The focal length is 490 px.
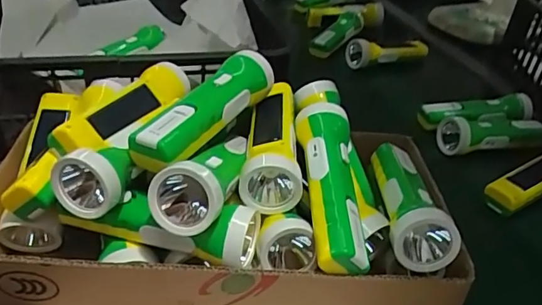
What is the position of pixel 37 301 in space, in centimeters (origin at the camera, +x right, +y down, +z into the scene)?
(-18.8, 12.0, 39.5)

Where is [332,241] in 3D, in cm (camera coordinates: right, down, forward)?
(4.6, 6.8, 37.0)

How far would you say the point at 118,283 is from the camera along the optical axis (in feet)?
1.254

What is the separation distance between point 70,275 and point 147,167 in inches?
3.98

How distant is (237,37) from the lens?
60.4 cm

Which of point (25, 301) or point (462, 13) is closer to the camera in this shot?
point (25, 301)

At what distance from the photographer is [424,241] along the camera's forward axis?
40.5 cm

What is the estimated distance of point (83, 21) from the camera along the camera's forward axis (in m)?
0.890

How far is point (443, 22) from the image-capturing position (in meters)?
0.947

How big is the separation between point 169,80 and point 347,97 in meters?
0.481

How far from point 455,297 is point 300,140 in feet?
0.612

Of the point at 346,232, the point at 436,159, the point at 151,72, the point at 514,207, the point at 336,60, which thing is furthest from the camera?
the point at 336,60

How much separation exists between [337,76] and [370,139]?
1.176 ft

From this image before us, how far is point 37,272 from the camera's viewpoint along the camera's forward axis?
0.373 m

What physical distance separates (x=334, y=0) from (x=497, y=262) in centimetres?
64.6

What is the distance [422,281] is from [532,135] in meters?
0.408

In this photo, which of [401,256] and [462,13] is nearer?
[401,256]

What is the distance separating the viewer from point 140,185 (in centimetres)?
41.2

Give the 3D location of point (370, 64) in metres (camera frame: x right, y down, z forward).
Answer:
(0.172, -0.152, 0.843)

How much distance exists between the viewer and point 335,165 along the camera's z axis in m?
0.417

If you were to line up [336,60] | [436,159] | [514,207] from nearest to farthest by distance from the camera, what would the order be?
[514,207]
[436,159]
[336,60]

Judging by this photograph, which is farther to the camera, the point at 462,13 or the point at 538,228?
the point at 462,13

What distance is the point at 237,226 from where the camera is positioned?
14.66 inches
